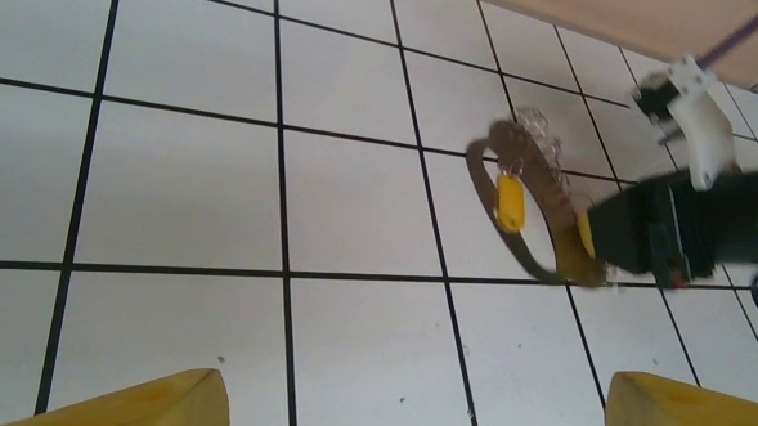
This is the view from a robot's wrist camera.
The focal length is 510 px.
- approach-axis distance from the fingertips to the tag: 28.2 cm
- the tag left or right of hand: right
